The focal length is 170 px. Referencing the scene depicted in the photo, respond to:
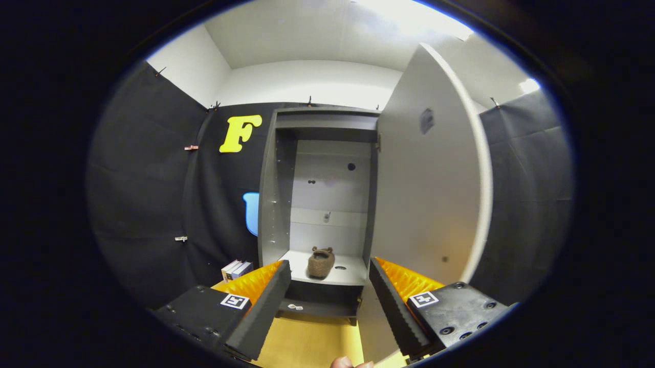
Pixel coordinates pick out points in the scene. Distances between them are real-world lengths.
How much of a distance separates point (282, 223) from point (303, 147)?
1.378 ft

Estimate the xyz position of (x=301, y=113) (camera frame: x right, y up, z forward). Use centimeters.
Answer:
(-9.3, 27.9, 47.0)

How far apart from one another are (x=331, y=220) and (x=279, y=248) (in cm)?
27.3

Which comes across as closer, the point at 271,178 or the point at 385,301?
the point at 385,301

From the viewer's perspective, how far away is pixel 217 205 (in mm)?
865

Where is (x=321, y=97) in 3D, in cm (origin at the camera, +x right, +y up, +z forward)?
(-6.6, 73.3, 98.8)

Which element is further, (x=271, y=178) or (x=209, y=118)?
(x=209, y=118)

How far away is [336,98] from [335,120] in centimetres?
70.6

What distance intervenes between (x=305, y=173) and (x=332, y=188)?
0.152 metres

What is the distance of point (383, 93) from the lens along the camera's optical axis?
1013mm

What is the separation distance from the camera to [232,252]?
0.852 meters

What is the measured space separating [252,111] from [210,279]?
4.605 feet

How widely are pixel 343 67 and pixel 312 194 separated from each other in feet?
4.017

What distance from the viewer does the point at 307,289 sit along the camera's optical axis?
2.093 ft

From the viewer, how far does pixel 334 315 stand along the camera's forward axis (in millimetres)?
447

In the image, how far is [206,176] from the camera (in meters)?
0.856

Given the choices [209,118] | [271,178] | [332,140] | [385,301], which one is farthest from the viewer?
[209,118]

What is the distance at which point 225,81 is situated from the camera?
3.159 feet

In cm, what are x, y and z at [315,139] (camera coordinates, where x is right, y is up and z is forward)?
(-7.0, 26.6, 73.0)

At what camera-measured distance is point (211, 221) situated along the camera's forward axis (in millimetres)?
852

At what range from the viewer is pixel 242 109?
920 millimetres

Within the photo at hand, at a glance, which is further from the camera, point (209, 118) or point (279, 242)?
point (209, 118)

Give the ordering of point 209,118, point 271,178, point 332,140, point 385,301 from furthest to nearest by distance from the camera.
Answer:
point 209,118 → point 332,140 → point 271,178 → point 385,301
